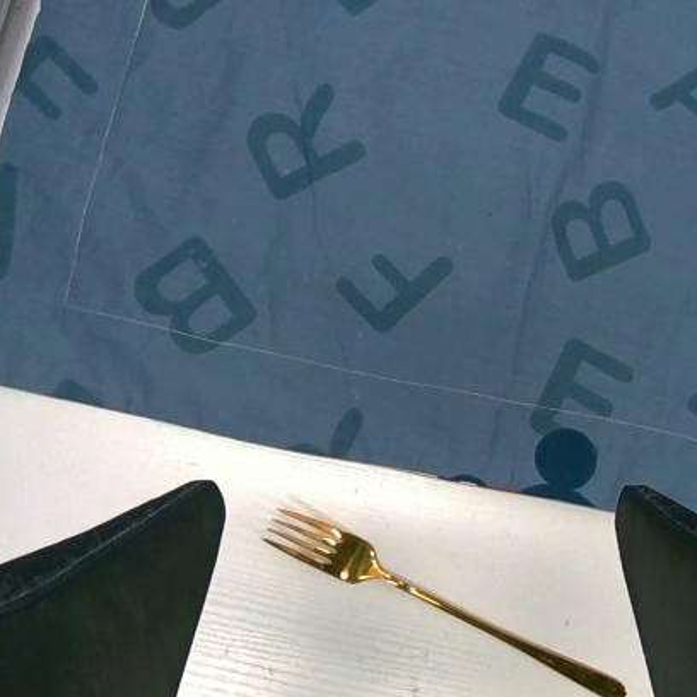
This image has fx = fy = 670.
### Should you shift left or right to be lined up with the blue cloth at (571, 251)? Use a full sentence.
In this image, the blue cloth at (571, 251) sits on the gripper's right.

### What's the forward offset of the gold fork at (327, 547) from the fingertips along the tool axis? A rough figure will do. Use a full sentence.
The approach-axis offset between the TCP and the gold fork at (327, 547) is 3 inches.

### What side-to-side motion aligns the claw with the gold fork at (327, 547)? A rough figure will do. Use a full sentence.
The side offset from the fingertips to the gold fork at (327, 547) works out to 2 inches to the left.

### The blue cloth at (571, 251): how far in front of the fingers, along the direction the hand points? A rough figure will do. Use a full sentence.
Ignoring sideways offset, the blue cloth at (571, 251) is ahead of the fingertips along the approach axis by 9 inches.

